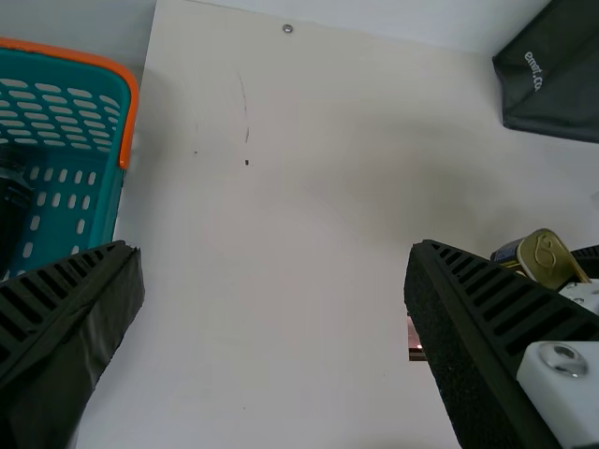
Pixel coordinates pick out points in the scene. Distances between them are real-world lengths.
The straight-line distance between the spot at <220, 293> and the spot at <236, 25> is 348 mm.
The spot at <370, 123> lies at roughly 473 mm from the camera.
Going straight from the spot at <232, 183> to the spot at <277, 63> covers 181 mm.
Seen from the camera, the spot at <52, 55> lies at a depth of 367 mm.
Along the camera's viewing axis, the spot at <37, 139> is 489 mm out.
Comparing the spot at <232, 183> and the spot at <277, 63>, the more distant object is the spot at <277, 63>.
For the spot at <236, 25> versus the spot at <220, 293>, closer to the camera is the spot at <220, 293>.
